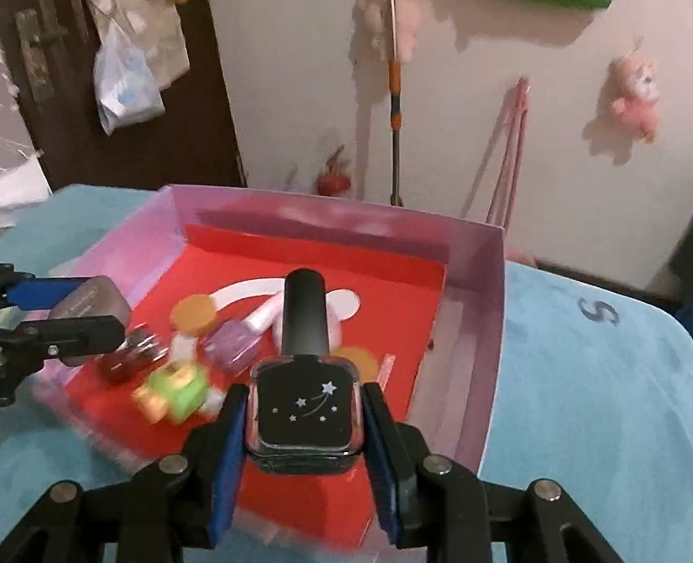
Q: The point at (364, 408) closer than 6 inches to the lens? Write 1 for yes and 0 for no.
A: 1
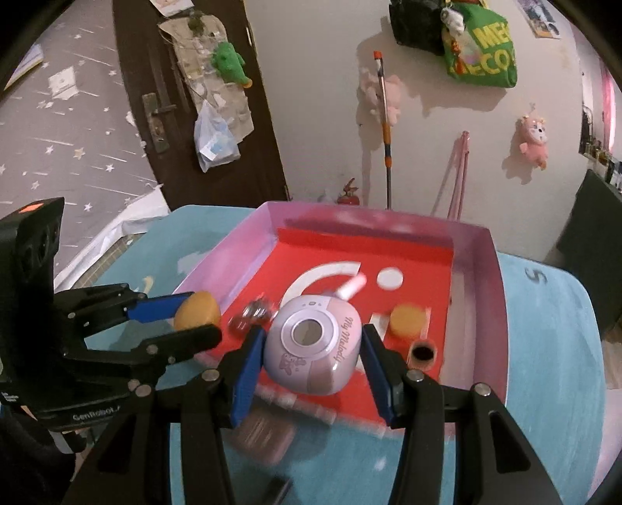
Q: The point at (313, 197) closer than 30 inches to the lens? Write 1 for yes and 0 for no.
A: 0
